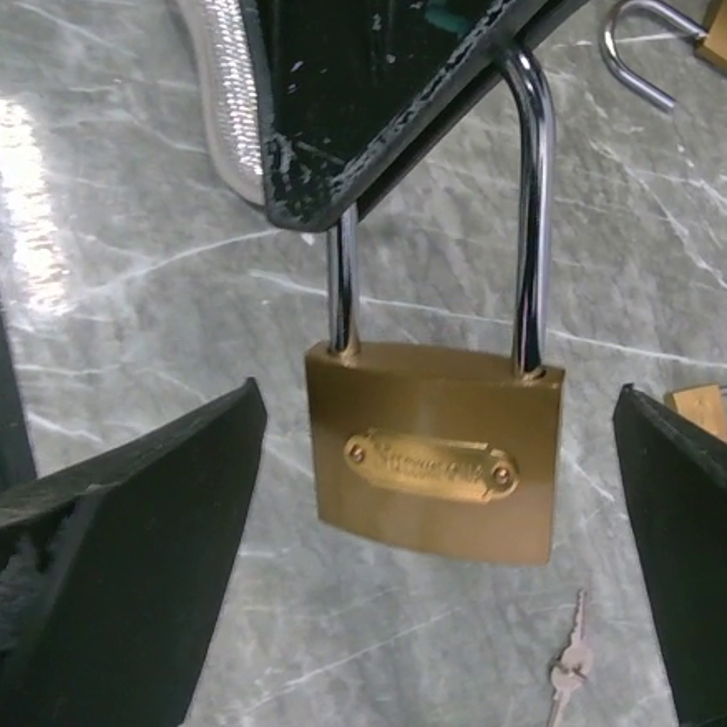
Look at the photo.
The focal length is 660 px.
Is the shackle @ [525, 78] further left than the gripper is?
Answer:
No.
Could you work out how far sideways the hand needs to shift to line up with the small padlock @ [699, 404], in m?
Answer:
Right 0.140 metres.
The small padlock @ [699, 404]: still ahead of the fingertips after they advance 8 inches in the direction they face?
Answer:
No.
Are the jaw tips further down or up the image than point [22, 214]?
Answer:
Down.
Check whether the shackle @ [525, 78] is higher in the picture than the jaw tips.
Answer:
Yes.
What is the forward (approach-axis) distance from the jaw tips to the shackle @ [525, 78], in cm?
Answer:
2.6 centimetres.
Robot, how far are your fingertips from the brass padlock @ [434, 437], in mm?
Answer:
14 millimetres.
